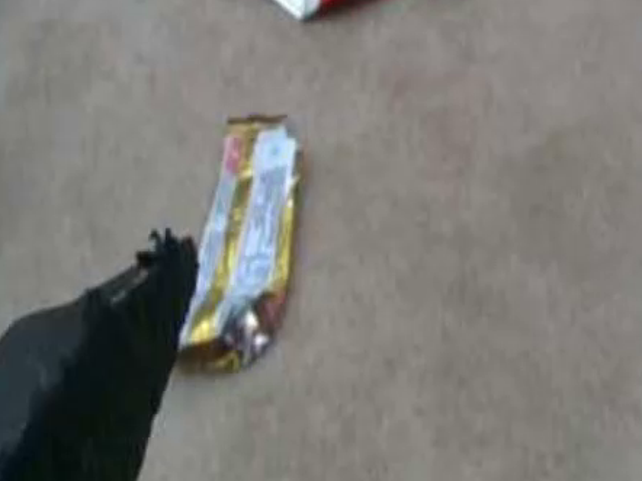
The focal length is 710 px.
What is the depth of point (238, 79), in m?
0.616
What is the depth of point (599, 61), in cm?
58.4
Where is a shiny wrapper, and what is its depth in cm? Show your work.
Location: (236, 311)
Endpoints: (221, 371), (276, 118)
Apparent size = √((276 − 221)² + (371 − 118)²) = 259 px
Real size ≈ 18.1 cm
Distance from the camera = focal length × real size / apparent size = 710 × 18.1 / 259 = 49.6 cm
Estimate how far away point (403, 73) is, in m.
0.599
